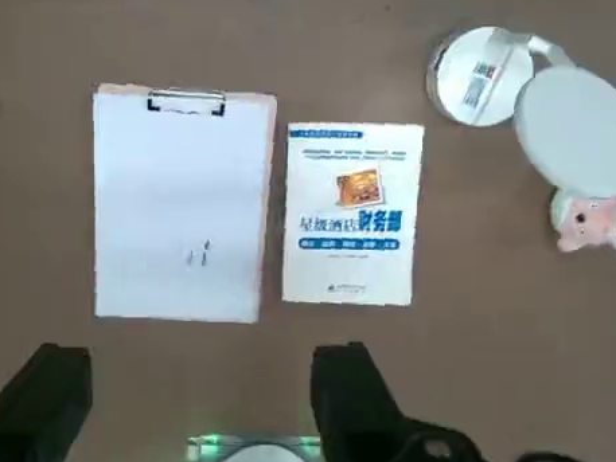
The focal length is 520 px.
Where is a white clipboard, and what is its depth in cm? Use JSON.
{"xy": [182, 157], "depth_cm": 65.9}
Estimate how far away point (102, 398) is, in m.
0.74
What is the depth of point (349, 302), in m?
0.70
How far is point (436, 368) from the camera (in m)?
0.74
